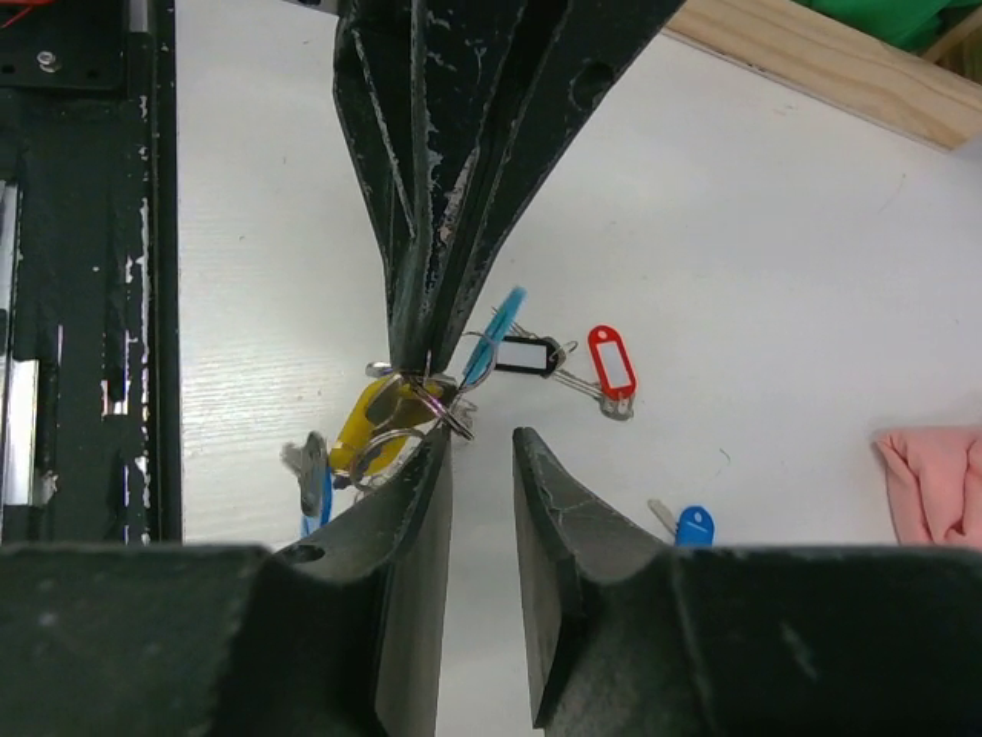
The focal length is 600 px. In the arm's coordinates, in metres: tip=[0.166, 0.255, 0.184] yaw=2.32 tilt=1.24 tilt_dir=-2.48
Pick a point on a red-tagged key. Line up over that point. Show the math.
Red-tagged key: pixel (619, 384)
Going straight down, the gripper lands at: (399, 513)
Gap right in the picture ≈ 0.127 m
Gap up in the picture ≈ 0.079 m
Picture right, in the arm's axes = (cos(yaw), sin(yaw)) = (cos(2.32), sin(2.32)) = (-0.681, 0.732)
Picture up, in the arm's axes = (-sin(yaw), cos(yaw)) = (-0.732, -0.681)
Move = gap right × picture right + gap up × picture up = 0.127 × (-0.681, 0.732) + 0.079 × (-0.732, -0.681) = (-0.144, 0.039) m
Goal = tip + move = (0.166, 0.255) + (-0.144, 0.039) = (0.022, 0.294) m
Distance to move = √((-0.144)² + 0.039²) = 0.149 m
Lined up already (within 0.02 m)? 0.149 ≥ 0.02, so no
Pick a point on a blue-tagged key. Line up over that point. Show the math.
Blue-tagged key: pixel (697, 528)
Going straight down, the gripper lands at: (399, 513)
Gap right in the picture ≈ 0.170 m
Gap up in the picture ≈ -0.005 m
Picture right, in the arm's axes = (cos(yaw), sin(yaw)) = (cos(2.32), sin(2.32)) = (-0.681, 0.732)
Picture up, in the arm's axes = (-sin(yaw), cos(yaw)) = (-0.732, -0.681)
Move = gap right × picture right + gap up × picture up = 0.170 × (-0.681, 0.732) + (-0.005) × (-0.732, -0.681) = (-0.112, 0.128) m
Goal = tip + move = (0.166, 0.255) + (-0.112, 0.128) = (0.054, 0.383) m
Distance to move = √((-0.112)² + 0.128²) = 0.170 m
Lined up already (within 0.02 m)? 0.170 ≥ 0.02, so no
